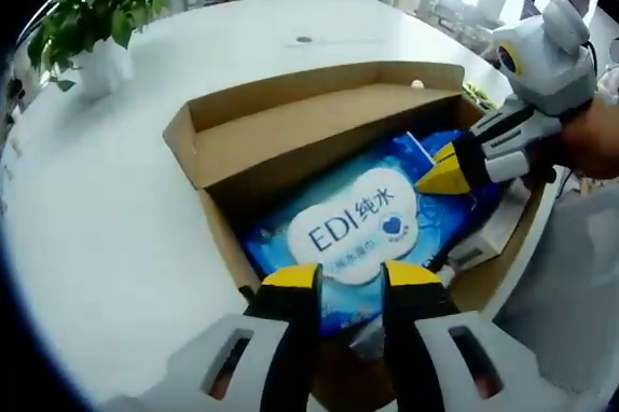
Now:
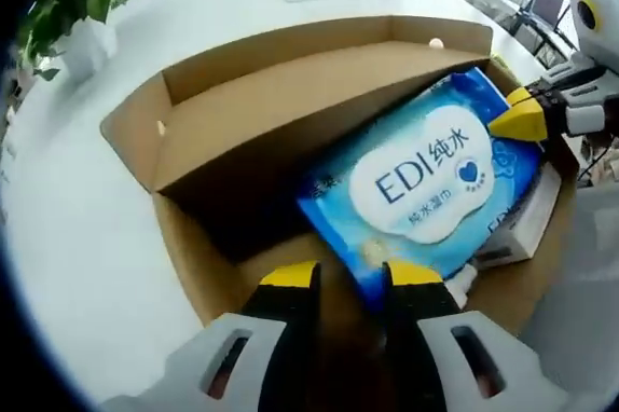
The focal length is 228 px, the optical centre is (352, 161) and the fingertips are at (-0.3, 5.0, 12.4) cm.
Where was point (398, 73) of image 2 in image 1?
[379, 112]
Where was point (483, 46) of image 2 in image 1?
[456, 84]
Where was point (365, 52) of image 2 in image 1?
[355, 95]
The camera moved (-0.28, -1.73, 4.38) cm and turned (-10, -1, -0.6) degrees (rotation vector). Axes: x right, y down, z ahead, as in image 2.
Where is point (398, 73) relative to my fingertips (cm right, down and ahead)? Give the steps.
Same point in image 1: (379, 112)
Lens distortion: too large to triangulate
Estimated depth ≈ 14.2 cm
Right of the camera ≈ 3.1 cm
Down from the camera ≈ -5.9 cm
Offset = (right, down, depth) − fingertips = (3.1, -5.9, 14.2) − (-0.3, 5.0, 12.4) = (3.4, -10.9, 1.8) cm
Would closing now pinch that exact spot? no
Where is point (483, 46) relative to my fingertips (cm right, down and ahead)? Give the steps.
Same point in image 1: (456, 84)
Lens distortion: too large to triangulate
Estimated depth ≈ 19.7 cm
Right of the camera ≈ 14.4 cm
Down from the camera ≈ -12.6 cm
Offset = (right, down, depth) − fingertips = (14.4, -12.6, 19.7) − (-0.3, 5.0, 12.4) = (14.7, -17.6, 7.3) cm
Would closing now pinch that exact spot? no
